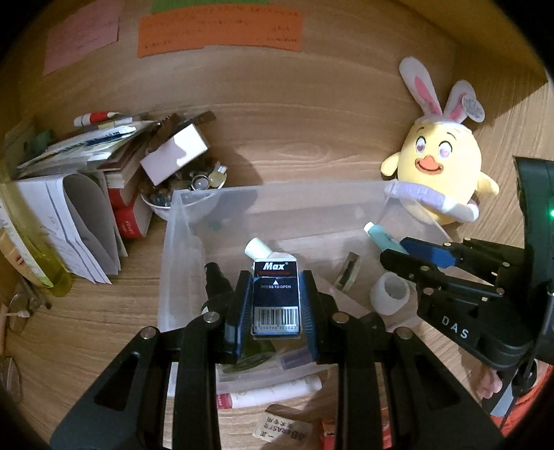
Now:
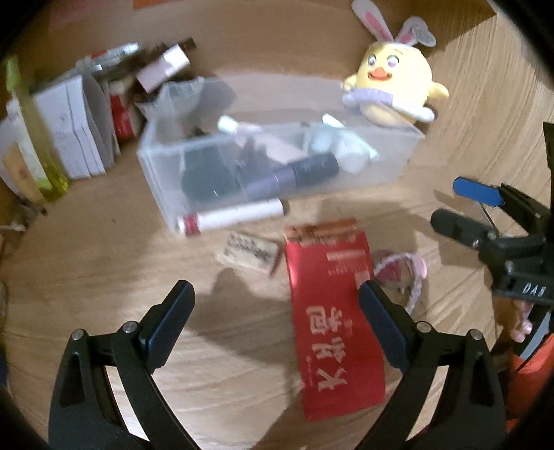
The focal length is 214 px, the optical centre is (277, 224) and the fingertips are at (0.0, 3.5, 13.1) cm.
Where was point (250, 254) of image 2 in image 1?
[286, 436]
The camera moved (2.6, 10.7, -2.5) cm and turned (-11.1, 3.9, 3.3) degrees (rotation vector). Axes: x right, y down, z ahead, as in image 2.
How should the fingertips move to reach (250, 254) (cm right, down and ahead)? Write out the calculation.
Same point in image 1: (286, 436)
Lens distortion: too large to triangulate
Depth by eye ≈ 14.5 cm
Right of the camera = (x − centre x) × depth / focal length = (250 − 277) × 14.5 / 214 = -1.8 cm
Down from the camera = (y − centre y) × depth / focal length = (254 − 224) × 14.5 / 214 = 2.0 cm
Offset = (right, down, depth) − fingertips = (-1.8, 2.0, 14.5) − (0.0, 3.5, 13.1) = (-1.8, -1.5, 1.4) cm
Between the fingers? no
